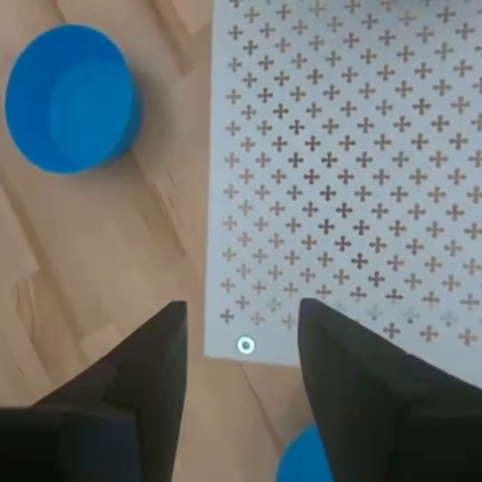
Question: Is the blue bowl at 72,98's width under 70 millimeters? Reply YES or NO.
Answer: NO

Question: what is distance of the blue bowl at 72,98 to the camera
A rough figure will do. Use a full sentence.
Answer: The blue bowl at 72,98 lies at roughly 0.39 meters from the camera.

